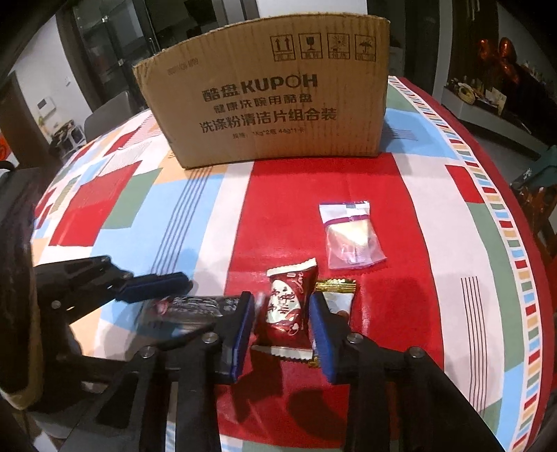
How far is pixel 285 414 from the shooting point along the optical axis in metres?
0.10

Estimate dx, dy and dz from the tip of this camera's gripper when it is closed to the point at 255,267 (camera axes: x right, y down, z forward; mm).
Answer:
(-21, -16, 29)

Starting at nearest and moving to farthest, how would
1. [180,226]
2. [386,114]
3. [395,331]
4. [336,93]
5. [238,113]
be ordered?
[395,331]
[336,93]
[238,113]
[180,226]
[386,114]

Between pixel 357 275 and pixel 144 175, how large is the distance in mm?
310

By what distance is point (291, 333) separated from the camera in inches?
4.44

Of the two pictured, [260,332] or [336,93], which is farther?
[336,93]

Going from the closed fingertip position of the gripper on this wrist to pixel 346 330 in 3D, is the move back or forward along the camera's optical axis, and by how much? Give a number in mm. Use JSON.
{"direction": "back", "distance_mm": 45}

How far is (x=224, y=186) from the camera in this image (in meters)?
0.21

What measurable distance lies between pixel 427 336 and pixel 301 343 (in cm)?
8.7

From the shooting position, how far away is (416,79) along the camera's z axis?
181.8 cm

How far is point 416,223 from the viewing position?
0.16 meters

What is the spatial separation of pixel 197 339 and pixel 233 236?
0.11 meters

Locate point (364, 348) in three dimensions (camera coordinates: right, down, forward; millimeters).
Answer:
(32, 42, 71)

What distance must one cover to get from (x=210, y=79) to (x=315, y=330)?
204 millimetres

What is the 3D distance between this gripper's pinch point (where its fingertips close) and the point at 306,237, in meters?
0.06

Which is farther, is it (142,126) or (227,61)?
(142,126)

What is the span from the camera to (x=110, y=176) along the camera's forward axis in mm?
299

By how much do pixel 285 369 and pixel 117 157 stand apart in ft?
1.65

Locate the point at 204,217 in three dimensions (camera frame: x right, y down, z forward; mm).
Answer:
(-72, -21, 193)

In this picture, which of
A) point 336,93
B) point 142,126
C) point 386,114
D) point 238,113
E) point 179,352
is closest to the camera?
point 179,352

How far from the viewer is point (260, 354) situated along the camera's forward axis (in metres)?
0.12

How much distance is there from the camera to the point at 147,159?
29.2 centimetres

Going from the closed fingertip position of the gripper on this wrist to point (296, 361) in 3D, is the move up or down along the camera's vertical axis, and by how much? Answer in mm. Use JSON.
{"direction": "down", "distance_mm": 38}

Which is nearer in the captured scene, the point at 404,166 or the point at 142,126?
the point at 404,166

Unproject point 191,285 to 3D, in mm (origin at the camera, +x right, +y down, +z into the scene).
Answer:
(-71, 36, 157)

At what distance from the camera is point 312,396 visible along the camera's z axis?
104mm

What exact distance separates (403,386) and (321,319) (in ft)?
0.16
